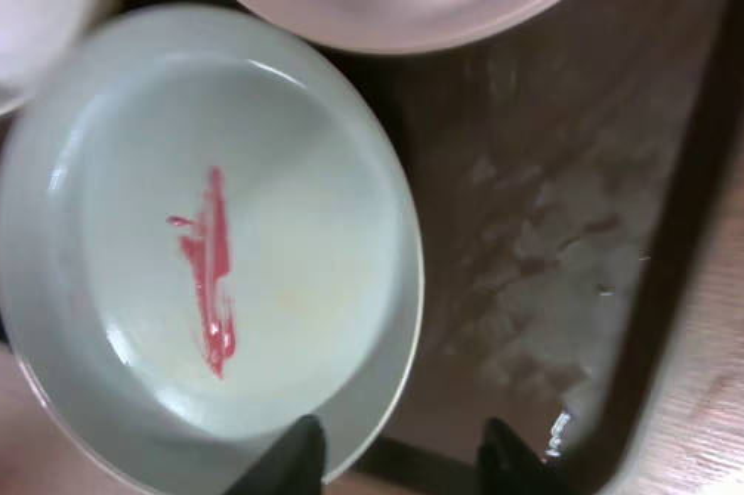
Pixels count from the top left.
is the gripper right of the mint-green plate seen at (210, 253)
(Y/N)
Y

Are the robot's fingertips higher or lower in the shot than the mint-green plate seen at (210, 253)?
lower

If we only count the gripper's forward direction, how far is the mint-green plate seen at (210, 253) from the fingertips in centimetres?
11.2

